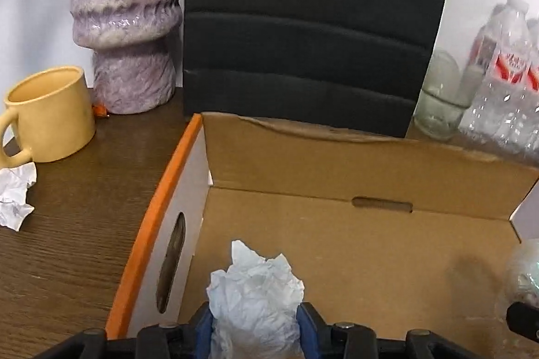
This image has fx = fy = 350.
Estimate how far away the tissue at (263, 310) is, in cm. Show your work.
Physical size ~ 3.4 cm
Endpoints: (212, 314), (296, 309)
Size in the image = sqrt((296 - 212)**2 + (314 - 309)**2) = 84 px
Depth = focal length * physical size / size in the image = 350 * 3.4 / 84 = 14.2 cm
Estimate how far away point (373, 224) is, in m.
0.280
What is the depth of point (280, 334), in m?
0.132
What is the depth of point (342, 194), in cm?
29.3
